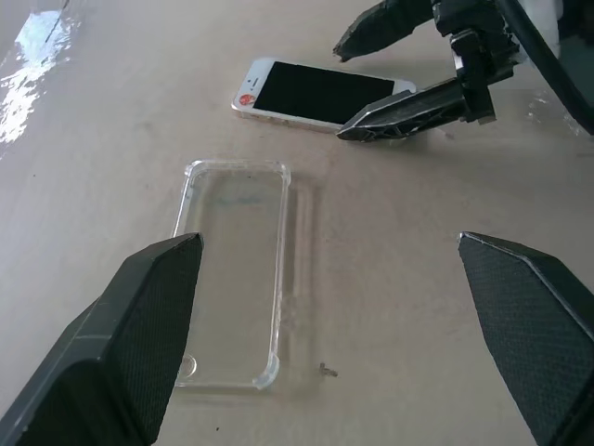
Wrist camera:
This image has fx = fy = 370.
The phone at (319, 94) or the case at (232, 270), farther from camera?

the phone

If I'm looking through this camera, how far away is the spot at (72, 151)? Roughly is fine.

about 9 inches

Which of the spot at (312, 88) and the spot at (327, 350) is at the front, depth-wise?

the spot at (327, 350)

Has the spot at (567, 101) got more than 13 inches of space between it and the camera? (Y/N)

N

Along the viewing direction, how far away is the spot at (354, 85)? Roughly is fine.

about 10 inches

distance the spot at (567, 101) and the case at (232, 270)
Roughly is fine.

about 7 inches

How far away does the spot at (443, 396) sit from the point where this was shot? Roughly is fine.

about 6 inches

